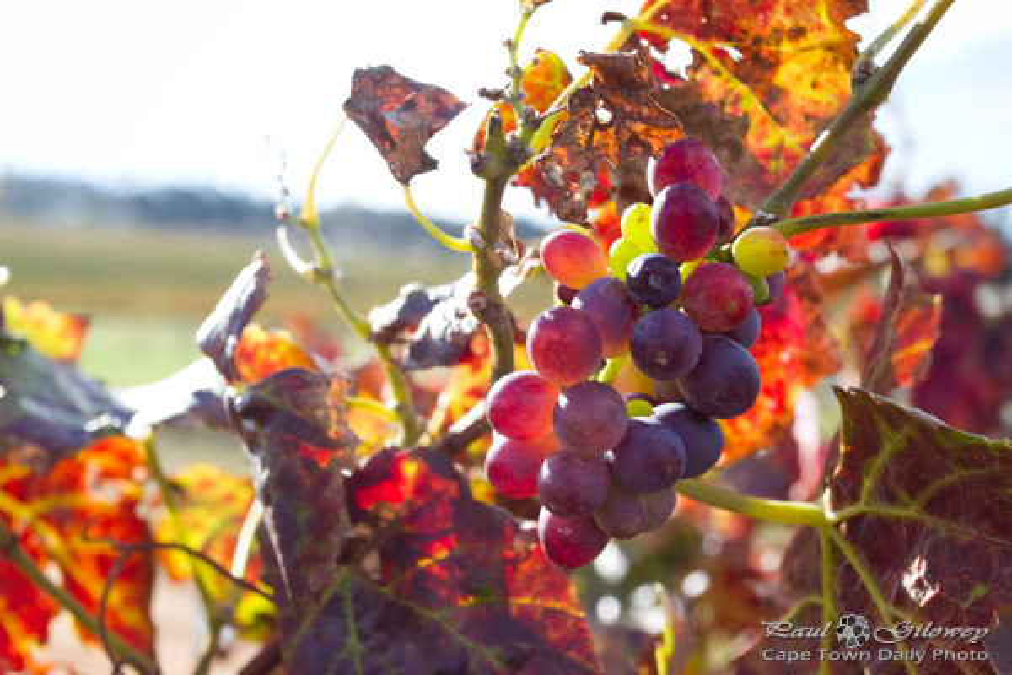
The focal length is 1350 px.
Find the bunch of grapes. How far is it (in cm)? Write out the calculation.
Pixel: (662, 338)
Endpoints: (547, 554), (719, 166)
Span in the image = √((719 - 547)² + (554 - 166)²) = 424 px
Actual span ≈ 9.9 cm
Depth = focal length · actual span / span in the image = 1350 · 9.9 / 424 = 31.5 cm
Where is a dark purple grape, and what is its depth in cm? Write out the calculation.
Pixel: (722, 378)
Endpoints: (707, 414), (736, 343)
Span in the image = √((736 - 707)² + (414 - 343)²) = 77 px
Actual span ≈ 1.8 cm
Depth = focal length · actual span / span in the image = 1350 · 1.8 / 77 = 31.6 cm
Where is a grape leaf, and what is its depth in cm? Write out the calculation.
Pixel: (604, 130)
Endpoints: (555, 213), (643, 64)
Span in the image = √((643 - 555)² + (213 - 64)²) = 173 px
Actual span ≈ 4.3 cm
Depth = focal length · actual span / span in the image = 1350 · 4.3 / 173 = 33.6 cm
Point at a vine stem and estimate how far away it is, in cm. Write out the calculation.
Pixel: (754, 505)
Endpoints: (675, 486), (828, 522)
Span in the image = √((828 - 675)² + (522 - 486)²) = 157 px
Actual span ≈ 4.5 cm
Depth = focal length · actual span / span in the image = 1350 · 4.5 / 157 = 38.7 cm
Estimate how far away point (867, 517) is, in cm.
38.5
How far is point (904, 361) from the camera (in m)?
0.462
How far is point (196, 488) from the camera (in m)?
0.579
